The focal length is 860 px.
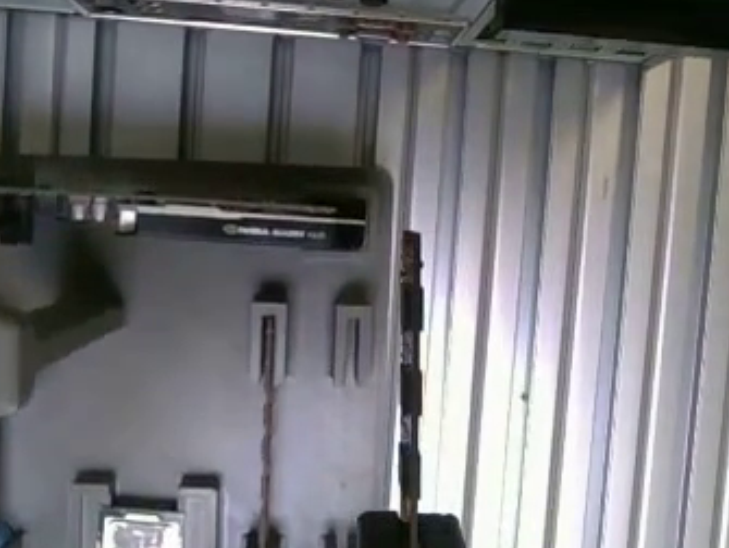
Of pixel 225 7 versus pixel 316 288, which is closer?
pixel 225 7

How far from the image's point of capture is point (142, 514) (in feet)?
1.23

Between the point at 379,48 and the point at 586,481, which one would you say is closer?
the point at 379,48

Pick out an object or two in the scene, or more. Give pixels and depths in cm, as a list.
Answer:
- grey moulded tray (177,375): 38.1 cm

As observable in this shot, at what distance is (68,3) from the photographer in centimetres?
35.2

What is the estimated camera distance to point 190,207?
0.30m

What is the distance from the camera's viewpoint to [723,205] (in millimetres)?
397

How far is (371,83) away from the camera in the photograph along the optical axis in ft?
1.25

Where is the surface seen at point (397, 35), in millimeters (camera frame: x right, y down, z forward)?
(13, -98, 355)

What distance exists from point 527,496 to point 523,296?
0.309 feet

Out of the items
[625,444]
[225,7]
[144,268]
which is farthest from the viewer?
[625,444]

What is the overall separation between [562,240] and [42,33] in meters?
0.25

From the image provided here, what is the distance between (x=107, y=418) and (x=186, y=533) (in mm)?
62

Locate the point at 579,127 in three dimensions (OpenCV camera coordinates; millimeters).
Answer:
(97, -66, 389)

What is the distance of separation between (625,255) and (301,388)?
0.524ft

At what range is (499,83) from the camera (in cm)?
38.5

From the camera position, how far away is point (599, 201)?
1.288ft

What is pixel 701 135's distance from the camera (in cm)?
39.4
